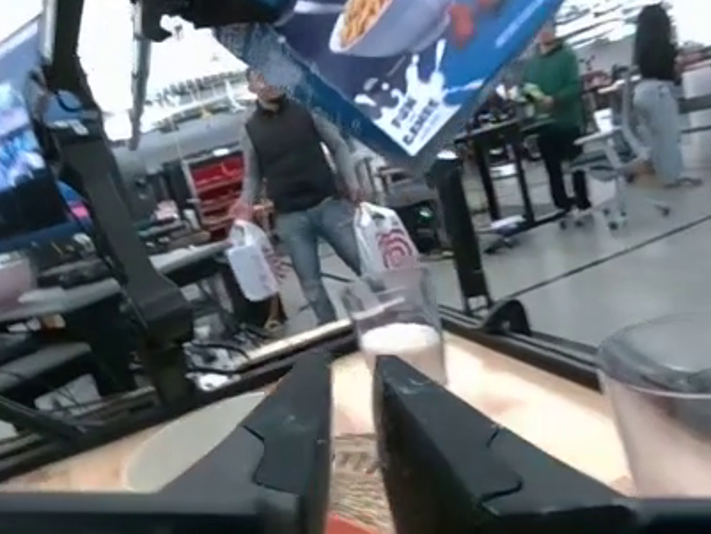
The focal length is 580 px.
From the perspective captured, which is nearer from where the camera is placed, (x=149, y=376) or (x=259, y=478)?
(x=259, y=478)

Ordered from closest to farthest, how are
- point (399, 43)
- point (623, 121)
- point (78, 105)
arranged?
point (399, 43)
point (78, 105)
point (623, 121)

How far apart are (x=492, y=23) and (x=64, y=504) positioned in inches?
20.69

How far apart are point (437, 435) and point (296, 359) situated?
0.779m

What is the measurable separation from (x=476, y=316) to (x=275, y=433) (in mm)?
754

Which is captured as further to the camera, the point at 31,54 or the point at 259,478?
the point at 31,54

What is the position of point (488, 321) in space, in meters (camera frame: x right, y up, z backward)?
(0.164, -0.069, -0.741)

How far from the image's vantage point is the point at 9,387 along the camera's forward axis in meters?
0.986

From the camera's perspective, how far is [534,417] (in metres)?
0.534

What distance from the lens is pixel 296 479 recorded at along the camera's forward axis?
5.9 centimetres

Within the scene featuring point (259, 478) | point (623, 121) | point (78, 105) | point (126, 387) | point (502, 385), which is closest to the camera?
point (259, 478)

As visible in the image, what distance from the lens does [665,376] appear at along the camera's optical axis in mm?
290

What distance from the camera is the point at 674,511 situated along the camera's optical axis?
1.42 inches

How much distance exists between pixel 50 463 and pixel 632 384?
71.5 centimetres

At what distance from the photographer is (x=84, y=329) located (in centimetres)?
113.8

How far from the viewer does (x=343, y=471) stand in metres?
0.513

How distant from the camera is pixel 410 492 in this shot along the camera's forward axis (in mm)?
83

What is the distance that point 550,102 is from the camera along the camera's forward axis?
4.920 meters

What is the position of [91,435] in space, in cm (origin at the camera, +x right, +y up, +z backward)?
(-35.6, -22.7, -73.6)

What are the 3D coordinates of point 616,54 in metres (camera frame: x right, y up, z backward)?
(2.180, 1.794, -5.111)

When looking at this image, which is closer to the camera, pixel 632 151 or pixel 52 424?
pixel 52 424

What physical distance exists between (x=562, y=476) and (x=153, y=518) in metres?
0.047

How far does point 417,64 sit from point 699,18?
5562 mm
